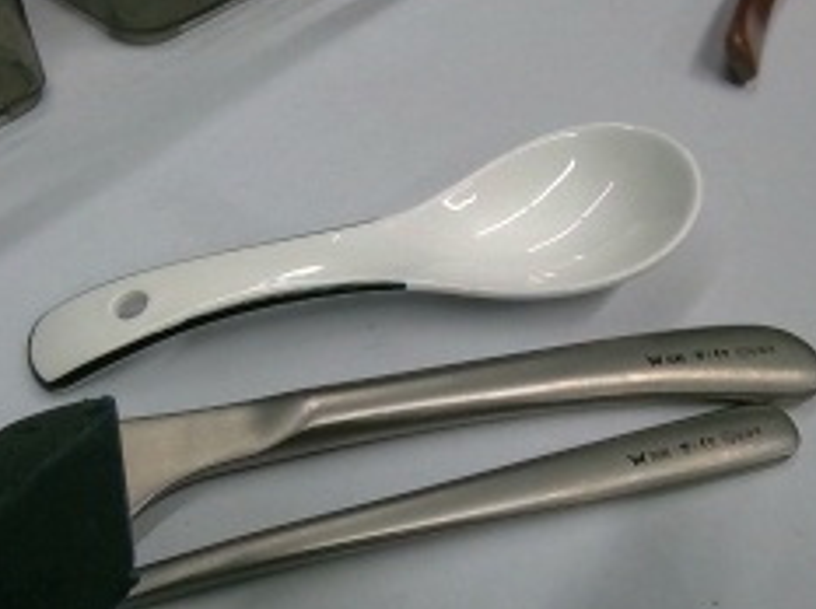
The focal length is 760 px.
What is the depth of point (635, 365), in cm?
14.8
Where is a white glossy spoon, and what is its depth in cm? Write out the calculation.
Pixel: (572, 208)
Opposite edges: (31, 346), (697, 180)
Size in pixels = sqrt((697 - 31)^2 + (346 - 180)^2) = 686 px
Physical size: about 13.4 cm
Distance = focal length * physical size / size in pixels = 760 * 13.4 / 686 = 14.8 cm
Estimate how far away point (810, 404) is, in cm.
15.6
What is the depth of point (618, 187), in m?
0.164
